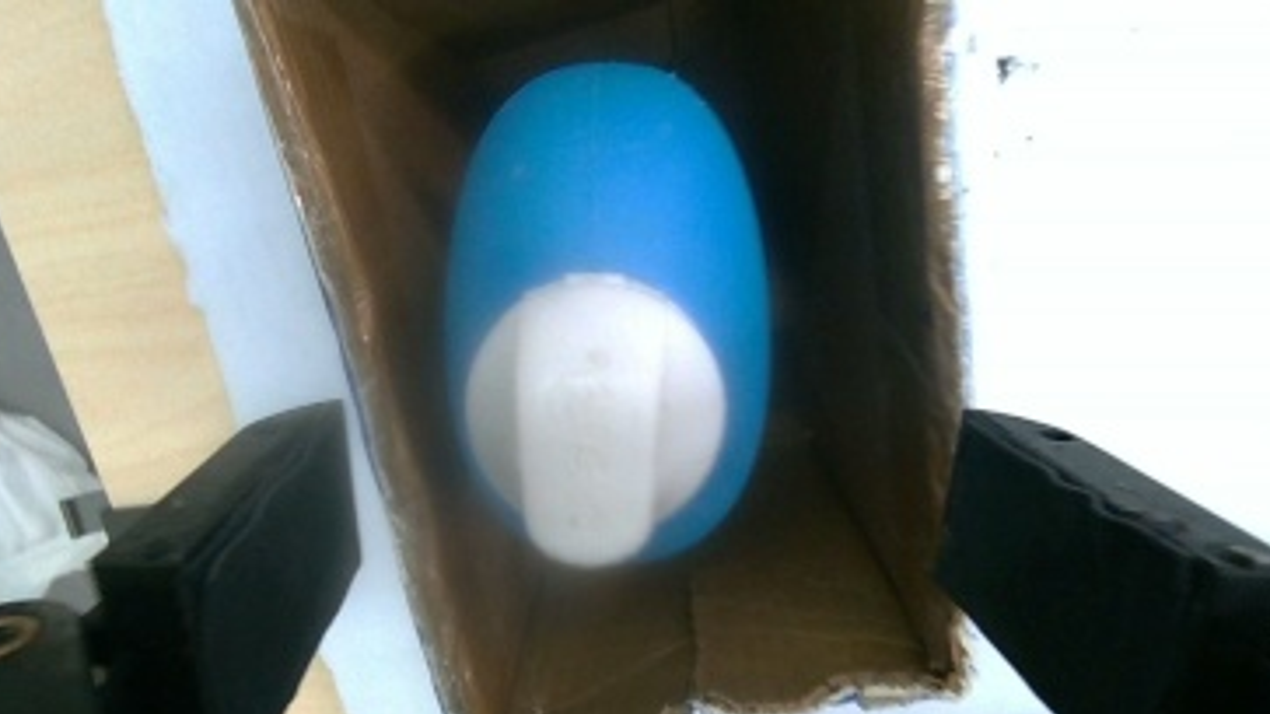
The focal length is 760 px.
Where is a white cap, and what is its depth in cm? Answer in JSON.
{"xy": [593, 421], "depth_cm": 8.7}
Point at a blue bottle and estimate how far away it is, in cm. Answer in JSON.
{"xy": [614, 299], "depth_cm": 9.0}
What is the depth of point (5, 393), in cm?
100.9
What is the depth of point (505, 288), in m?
0.10
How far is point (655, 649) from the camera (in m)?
0.17
